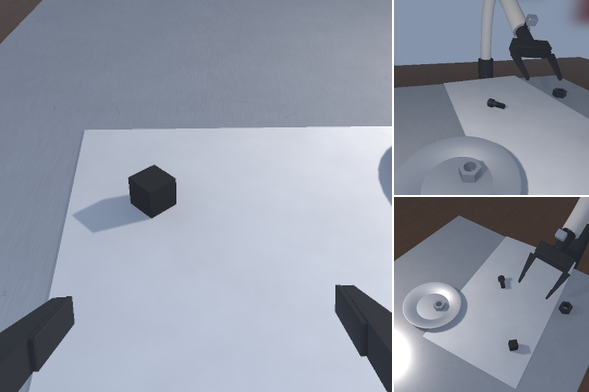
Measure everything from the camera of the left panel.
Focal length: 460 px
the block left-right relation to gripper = Left.
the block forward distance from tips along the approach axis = 15.6 cm.
